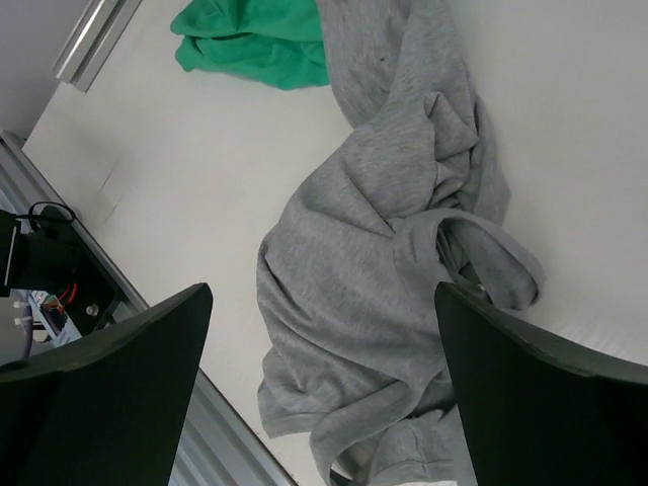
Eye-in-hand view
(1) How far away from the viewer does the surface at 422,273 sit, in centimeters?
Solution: about 25.6 centimeters
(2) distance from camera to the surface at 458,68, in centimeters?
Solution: about 28.5 centimeters
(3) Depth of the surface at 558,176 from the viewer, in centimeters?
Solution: about 28.2 centimeters
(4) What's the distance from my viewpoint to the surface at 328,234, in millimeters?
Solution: about 298 millimeters
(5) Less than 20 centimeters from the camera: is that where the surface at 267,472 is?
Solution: no
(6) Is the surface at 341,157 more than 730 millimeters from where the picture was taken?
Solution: no
